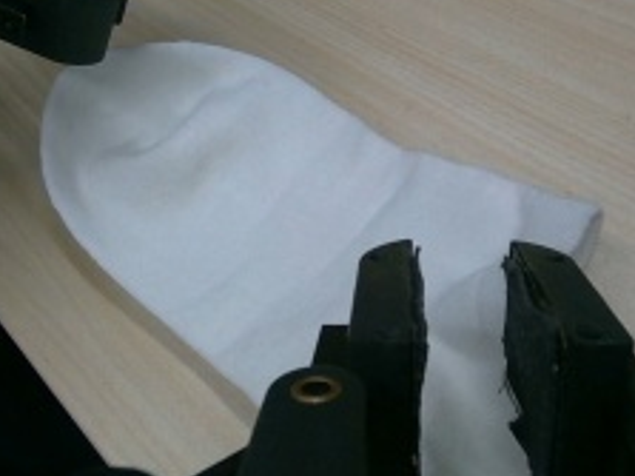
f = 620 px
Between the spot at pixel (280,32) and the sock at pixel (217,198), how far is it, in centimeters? ~8 cm.
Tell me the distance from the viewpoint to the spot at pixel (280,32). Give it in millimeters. ~229 mm.
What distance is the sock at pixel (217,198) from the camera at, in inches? ~7 in.
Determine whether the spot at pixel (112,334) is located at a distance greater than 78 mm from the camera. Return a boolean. True
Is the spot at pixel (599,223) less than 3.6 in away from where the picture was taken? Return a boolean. False
